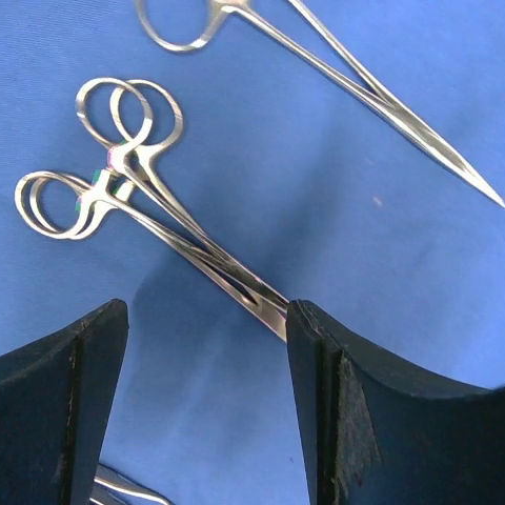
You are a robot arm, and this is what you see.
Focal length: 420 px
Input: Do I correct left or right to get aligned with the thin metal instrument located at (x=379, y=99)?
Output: Right
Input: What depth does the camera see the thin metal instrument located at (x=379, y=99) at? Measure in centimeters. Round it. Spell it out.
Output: Fifteen centimetres
